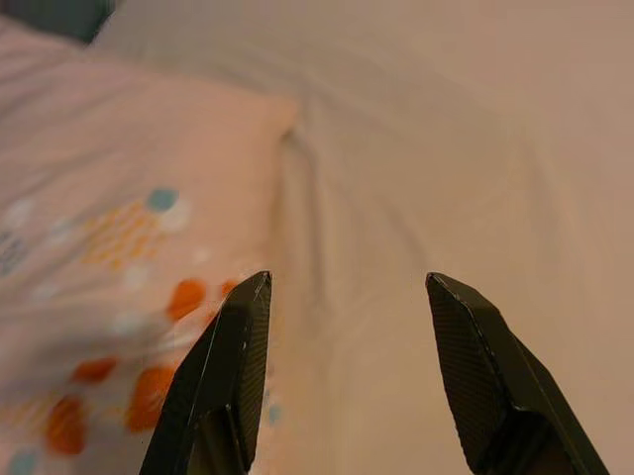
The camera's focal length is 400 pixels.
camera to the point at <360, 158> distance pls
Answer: About 52.4 centimeters.
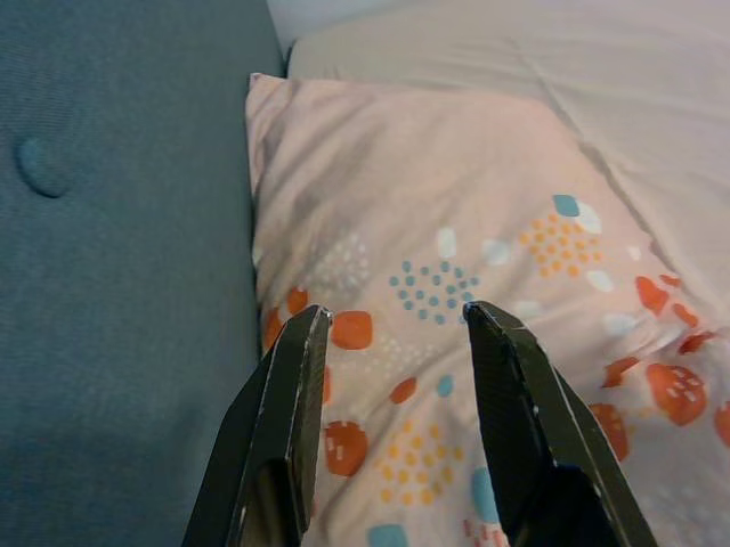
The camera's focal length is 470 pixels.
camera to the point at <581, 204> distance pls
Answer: About 37.7 centimeters.
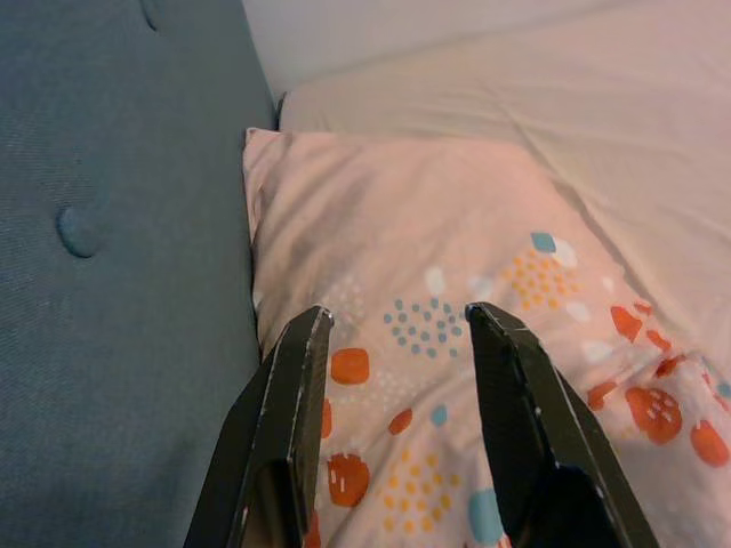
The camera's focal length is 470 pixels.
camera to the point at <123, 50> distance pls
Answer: About 27.8 centimeters.
